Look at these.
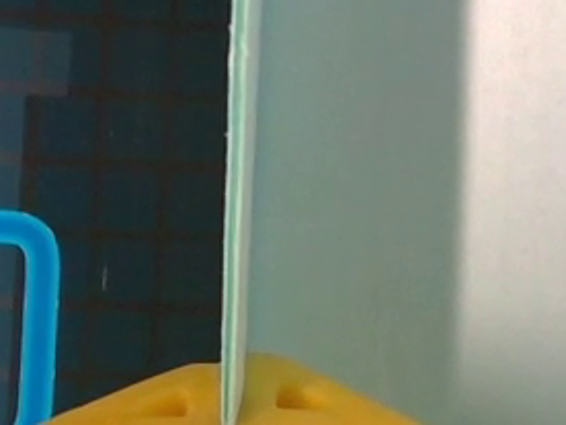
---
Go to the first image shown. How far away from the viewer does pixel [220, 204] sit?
429 mm

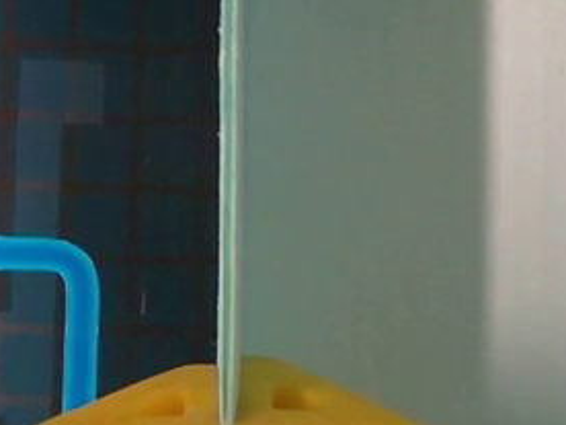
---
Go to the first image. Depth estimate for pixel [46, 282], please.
418 mm

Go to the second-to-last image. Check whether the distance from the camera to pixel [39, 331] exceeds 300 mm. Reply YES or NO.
YES

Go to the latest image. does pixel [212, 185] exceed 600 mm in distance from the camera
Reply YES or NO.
NO

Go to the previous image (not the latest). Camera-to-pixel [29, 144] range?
408 mm

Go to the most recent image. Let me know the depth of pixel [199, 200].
428 mm

